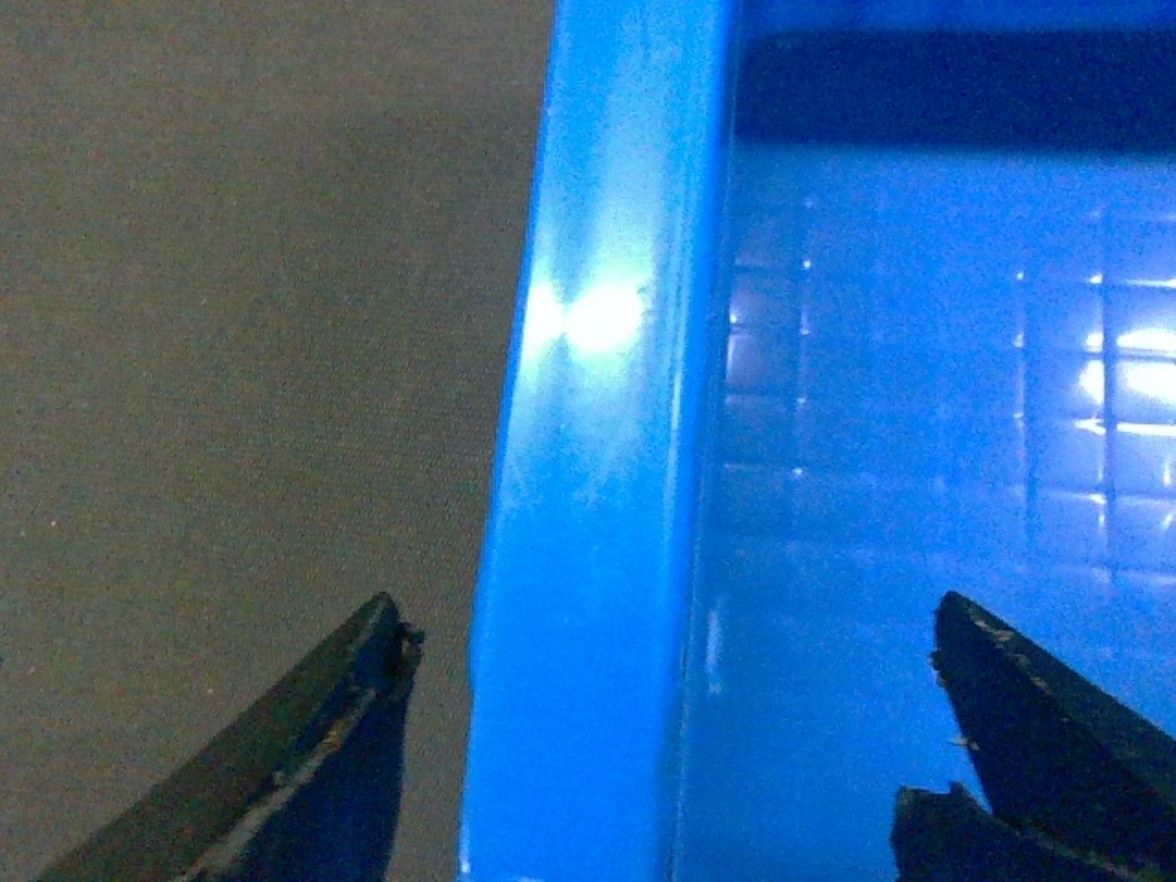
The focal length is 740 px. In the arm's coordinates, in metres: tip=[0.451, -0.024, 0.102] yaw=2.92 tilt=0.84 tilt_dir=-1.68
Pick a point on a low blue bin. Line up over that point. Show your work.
Low blue bin: pixel (842, 357)
Going straight down, the gripper lands at: (670, 623)
Gap right in the picture: about 0.049 m
Gap up in the picture: about 0.086 m
Picture right, in the arm's axes = (cos(yaw), sin(yaw)) = (cos(2.92), sin(2.92)) = (-0.976, 0.220)
Picture up, in the arm's axes = (-sin(yaw), cos(yaw)) = (-0.220, -0.976)
Move = gap right * picture right + gap up * picture up = 0.049 * (-0.976, 0.220) + 0.086 * (-0.220, -0.976) = (-0.067, -0.073) m
New position = tip + move = (0.451, -0.024) + (-0.067, -0.073) = (0.384, -0.097) m
Distance to move = sqrt((-0.067)^2 + (-0.073)^2) = 0.099 m
Lined up before moving (within 0.02 m)? 0.099 >= 0.02, so no
